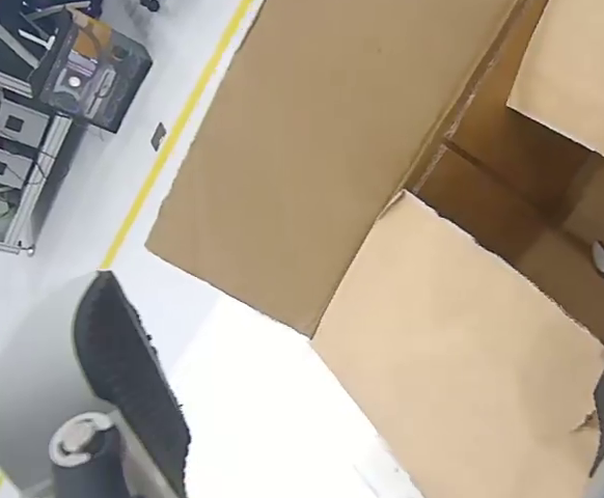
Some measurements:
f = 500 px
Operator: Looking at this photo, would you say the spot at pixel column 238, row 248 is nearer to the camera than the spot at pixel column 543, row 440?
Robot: no
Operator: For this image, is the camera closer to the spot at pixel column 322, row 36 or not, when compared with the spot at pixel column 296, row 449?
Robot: yes
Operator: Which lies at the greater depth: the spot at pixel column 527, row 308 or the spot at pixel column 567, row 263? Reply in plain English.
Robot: The spot at pixel column 567, row 263 is further.
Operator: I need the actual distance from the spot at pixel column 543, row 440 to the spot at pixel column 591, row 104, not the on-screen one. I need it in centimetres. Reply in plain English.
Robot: It comes to 17 centimetres.
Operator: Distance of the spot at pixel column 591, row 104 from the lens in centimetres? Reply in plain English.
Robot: Estimated at 24 centimetres.
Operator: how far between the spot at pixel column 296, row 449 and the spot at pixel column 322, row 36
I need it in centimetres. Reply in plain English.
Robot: Just about 42 centimetres.
